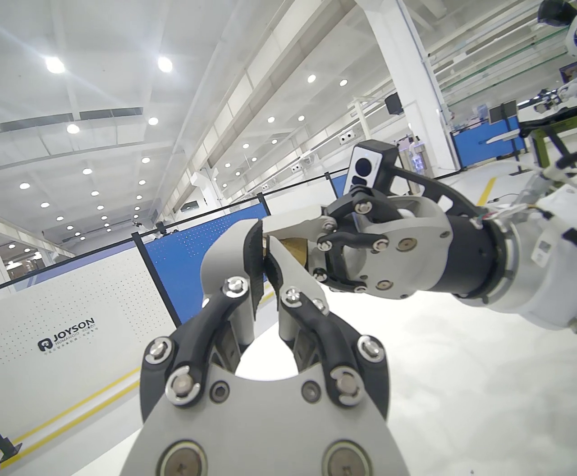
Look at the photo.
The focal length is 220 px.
Taking depth into account, what's the distance between pixel (429, 380) and pixel (270, 203)? No need to be exact. Don't use digits.
Answer: two hundred seventy centimetres
What's the 3D distance pixel (196, 257) to pixel (467, 400)? No need to be exact. Don't use digits.
Answer: two hundred twenty centimetres
Length of the straight line joining pixel (420, 454) and pixel (290, 382)? No need to be exact. Don't use digits.
Answer: twenty-six centimetres
Pixel (270, 203) closer than 100 centimetres to the lens? Write 1 for yes and 0 for no.
Answer: 0
